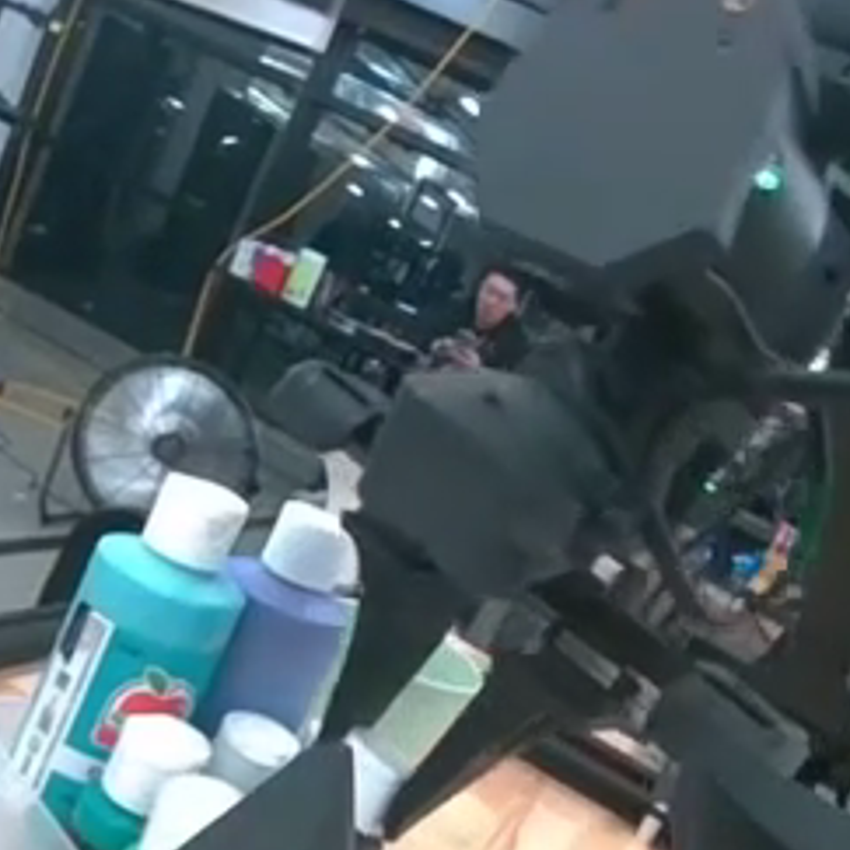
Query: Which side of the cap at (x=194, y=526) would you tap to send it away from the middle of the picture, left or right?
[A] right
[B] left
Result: A
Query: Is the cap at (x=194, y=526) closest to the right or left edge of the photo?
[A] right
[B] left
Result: B
